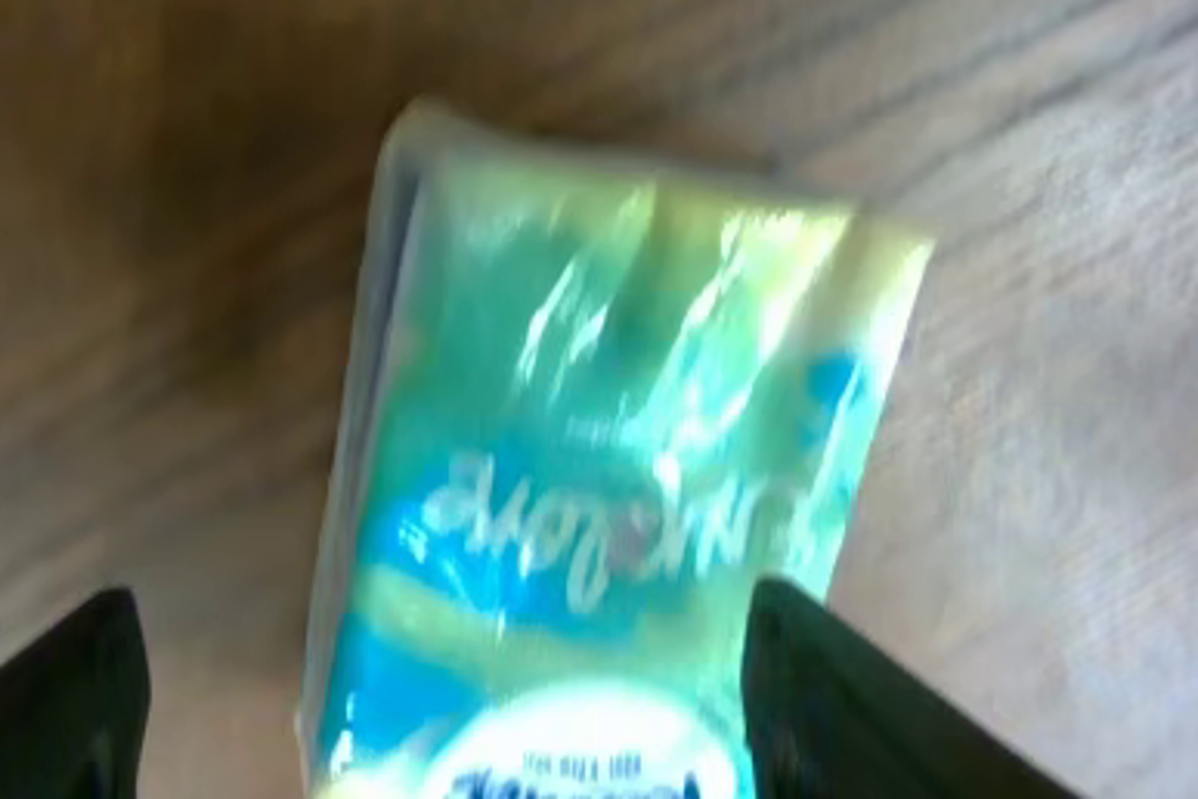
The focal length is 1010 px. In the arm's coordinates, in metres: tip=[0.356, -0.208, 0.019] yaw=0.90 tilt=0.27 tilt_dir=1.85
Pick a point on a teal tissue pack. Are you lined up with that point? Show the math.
Teal tissue pack: at (629, 320)
Spot straight below the gripper: (435, 615)
Error right in the picture: about 0.020 m
Error up in the picture: about 0.028 m
Picture right, in the arm's axes = (cos(yaw), sin(yaw)) = (cos(0.90), sin(0.90)) = (0.622, 0.783)
Picture up, in the arm's axes = (-sin(yaw), cos(yaw)) = (-0.783, 0.622)
Move = error right * picture right + error up * picture up = 0.020 * (0.622, 0.783) + 0.028 * (-0.783, 0.622) = (-0.009, 0.033) m
Goal = tip + move = (0.356, -0.208) + (-0.009, 0.033) = (0.347, -0.175) m
Length of the move = sqrt((-0.009)^2 + 0.033^2) = 0.034 m
Lined up (within 0.02 m)? 0.034 >= 0.02, so no
